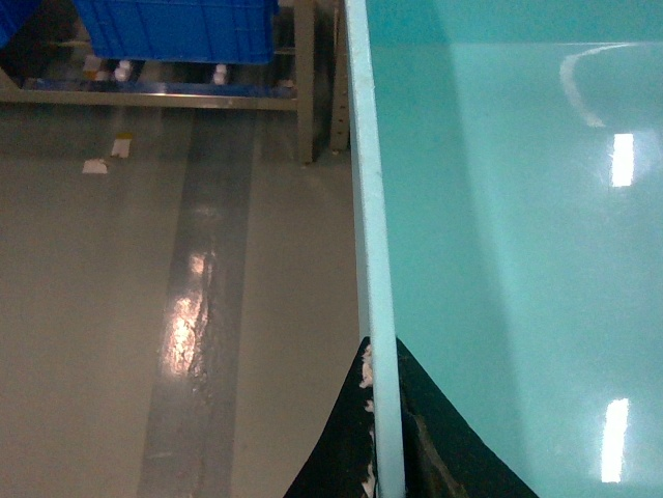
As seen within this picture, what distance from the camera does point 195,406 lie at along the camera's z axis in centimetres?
92.0

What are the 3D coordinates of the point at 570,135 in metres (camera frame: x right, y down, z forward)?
(0.102, -0.055, 0.184)

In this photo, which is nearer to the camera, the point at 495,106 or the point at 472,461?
the point at 472,461

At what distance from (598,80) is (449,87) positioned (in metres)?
0.070

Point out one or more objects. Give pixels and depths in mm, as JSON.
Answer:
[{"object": "grey floor", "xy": [177, 312], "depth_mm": 1001}]

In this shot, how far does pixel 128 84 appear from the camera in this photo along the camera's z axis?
94.5cm

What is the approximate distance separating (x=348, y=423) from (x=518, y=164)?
153 millimetres

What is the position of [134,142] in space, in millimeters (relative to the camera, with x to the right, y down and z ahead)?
(-595, -334, 1202)

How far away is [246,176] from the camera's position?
1.162 metres

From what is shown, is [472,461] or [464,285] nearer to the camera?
[472,461]

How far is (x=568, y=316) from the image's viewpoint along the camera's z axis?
0.166 meters

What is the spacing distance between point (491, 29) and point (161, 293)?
992 mm

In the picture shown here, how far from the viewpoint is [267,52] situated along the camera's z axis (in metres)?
0.955

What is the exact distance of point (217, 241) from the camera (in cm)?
107.8

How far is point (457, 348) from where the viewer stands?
16.1 centimetres

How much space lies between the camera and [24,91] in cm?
92.3

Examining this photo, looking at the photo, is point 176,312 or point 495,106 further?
point 176,312

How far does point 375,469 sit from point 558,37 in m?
0.204
